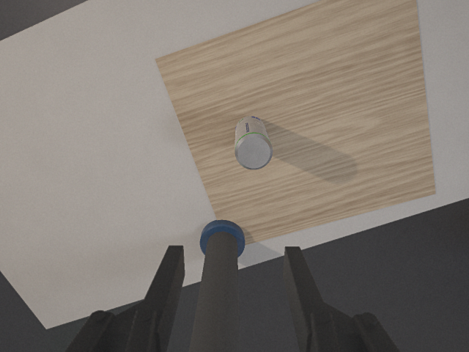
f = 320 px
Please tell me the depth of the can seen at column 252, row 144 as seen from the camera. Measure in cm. 44 centimeters
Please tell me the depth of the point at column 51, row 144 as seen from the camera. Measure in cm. 58 centimeters
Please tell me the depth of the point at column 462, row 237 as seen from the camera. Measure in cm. 145 centimeters
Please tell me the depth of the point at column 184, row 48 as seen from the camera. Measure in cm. 52 centimeters
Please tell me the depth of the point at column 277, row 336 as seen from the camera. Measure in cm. 168 centimeters
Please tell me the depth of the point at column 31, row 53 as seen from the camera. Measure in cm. 53 centimeters
